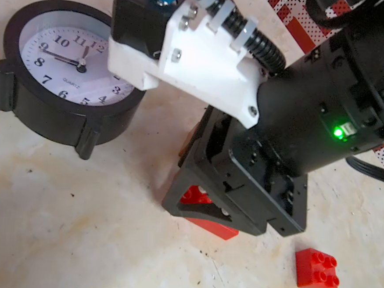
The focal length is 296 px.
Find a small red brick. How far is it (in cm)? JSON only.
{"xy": [316, 269], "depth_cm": 27.2}
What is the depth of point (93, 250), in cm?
20.6
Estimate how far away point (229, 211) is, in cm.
18.1
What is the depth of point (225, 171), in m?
0.16
